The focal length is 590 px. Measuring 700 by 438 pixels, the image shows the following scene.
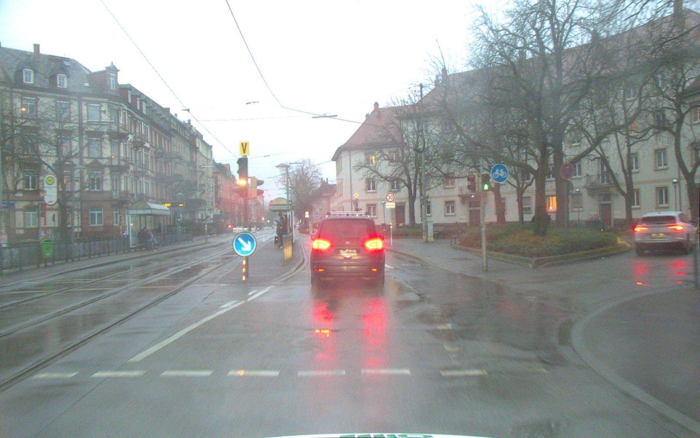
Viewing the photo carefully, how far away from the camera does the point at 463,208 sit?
220 feet

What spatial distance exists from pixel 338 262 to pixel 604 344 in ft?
23.9

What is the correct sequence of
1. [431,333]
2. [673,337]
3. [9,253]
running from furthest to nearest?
[9,253] > [431,333] > [673,337]

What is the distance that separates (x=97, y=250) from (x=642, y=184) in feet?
143

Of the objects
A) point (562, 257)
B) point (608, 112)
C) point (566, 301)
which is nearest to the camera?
point (566, 301)

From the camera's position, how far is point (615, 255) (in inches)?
873

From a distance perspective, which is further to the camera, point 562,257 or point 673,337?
point 562,257

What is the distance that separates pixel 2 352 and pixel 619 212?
50.2 metres

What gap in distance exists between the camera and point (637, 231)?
22491 millimetres

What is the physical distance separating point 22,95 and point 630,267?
63196 millimetres

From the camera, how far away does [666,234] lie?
71.3 feet

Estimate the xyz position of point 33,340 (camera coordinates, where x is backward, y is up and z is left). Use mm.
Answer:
(-16019, -3237, 8776)

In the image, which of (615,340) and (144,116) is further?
(144,116)

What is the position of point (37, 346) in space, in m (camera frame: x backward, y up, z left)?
(-16.02, -3.40, 8.66)

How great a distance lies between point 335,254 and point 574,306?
5462 millimetres

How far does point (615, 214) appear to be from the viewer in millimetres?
53524

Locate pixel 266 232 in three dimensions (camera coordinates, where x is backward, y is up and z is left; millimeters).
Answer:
(-16120, -448, 2447)

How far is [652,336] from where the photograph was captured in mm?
7502

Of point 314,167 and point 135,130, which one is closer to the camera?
point 314,167

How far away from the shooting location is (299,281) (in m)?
15.9

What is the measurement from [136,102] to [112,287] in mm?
67390

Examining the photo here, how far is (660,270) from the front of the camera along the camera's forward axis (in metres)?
15.7

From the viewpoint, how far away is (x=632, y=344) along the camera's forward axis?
7.16 metres
